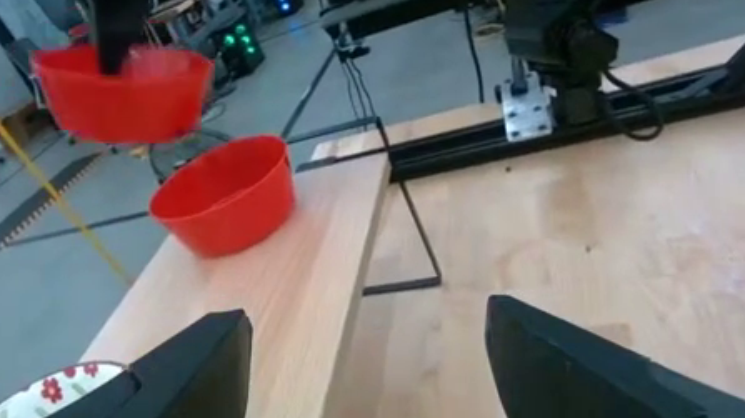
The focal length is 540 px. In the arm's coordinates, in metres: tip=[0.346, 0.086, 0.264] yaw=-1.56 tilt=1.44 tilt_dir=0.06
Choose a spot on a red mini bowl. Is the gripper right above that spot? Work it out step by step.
Red mini bowl: pixel (135, 107)
Going straight down, the gripper lands: below the picture
Gap right in the picture ≈ -0.130 m
Gap up in the picture ≈ 0.259 m
Picture right, in the arm's axes = (cos(yaw), sin(yaw)) = (cos(-1.56), sin(-1.56)) = (0.011, -1.000)
Picture up, in the arm's axes = (-sin(yaw), cos(yaw)) = (1.000, 0.011)
Move = gap right * picture right + gap up * picture up = -0.130 * (0.011, -1.000) + 0.259 * (1.000, 0.011) = (0.258, 0.133) m
New position = tip + move = (0.346, 0.086) + (0.258, 0.133) = (0.604, 0.219) m
Distance to move = sqrt(0.258^2 + 0.133^2) = 0.290 m
Lined up (within 0.02 m)? 0.290 >= 0.02, so no
